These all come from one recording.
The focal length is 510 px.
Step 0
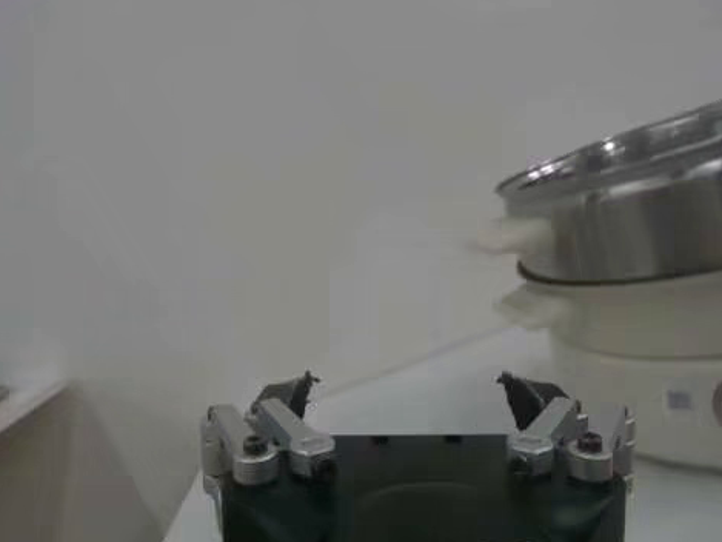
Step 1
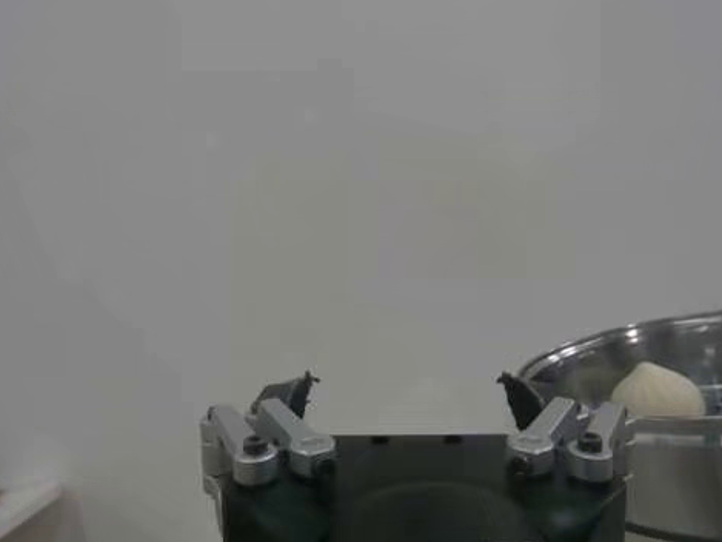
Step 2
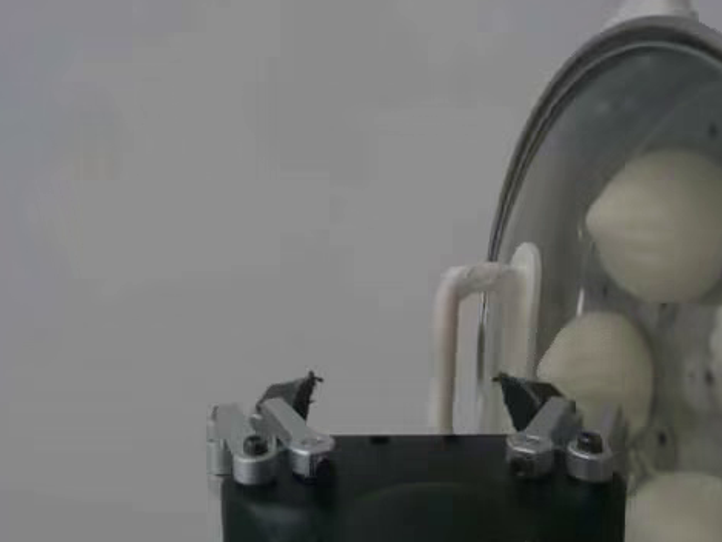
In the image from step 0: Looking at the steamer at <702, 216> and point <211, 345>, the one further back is point <211, 345>.
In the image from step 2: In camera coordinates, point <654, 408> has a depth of 26cm.
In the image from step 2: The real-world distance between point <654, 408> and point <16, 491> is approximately 54cm.
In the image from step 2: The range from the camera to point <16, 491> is 48cm.
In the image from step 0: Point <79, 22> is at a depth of 61cm.
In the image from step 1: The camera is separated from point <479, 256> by 66cm.
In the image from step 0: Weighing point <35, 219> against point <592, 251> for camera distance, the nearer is point <592, 251>.
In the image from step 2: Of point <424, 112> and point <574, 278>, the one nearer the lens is point <574, 278>.
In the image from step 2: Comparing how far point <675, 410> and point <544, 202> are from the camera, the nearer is point <675, 410>.
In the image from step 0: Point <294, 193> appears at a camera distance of 67cm.
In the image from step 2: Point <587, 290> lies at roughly 32cm from the camera.
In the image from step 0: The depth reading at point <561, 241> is 32cm.
